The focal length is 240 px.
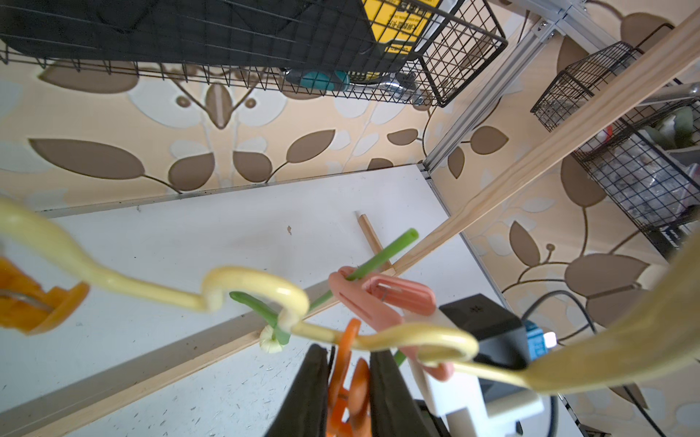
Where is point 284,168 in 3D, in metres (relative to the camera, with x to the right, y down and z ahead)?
(-0.142, -0.101, 0.534)

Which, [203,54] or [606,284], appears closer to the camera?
[203,54]

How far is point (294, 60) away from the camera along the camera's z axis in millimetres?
177

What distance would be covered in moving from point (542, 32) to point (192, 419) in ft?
2.793

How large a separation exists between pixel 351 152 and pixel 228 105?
0.954 feet

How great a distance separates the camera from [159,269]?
0.383 metres

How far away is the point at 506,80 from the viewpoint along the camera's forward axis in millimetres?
566

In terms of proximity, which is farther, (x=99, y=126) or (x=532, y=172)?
(x=99, y=126)

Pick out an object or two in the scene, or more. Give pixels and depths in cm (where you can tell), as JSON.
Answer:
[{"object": "orange peg", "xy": [354, 386], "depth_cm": 7.3}, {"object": "pink peg", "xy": [365, 302]}]

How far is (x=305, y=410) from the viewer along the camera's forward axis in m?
0.062

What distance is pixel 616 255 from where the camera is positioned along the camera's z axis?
0.476 metres

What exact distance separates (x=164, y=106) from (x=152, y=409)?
0.370 meters

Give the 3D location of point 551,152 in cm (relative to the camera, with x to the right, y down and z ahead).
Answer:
(20.5, -6.2, 24.7)

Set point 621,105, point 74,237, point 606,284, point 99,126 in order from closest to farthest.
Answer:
1. point 621,105
2. point 99,126
3. point 74,237
4. point 606,284

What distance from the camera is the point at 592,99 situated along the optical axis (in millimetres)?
221

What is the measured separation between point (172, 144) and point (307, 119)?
0.221 metres

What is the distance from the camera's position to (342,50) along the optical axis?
182 millimetres

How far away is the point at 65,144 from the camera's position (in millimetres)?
317
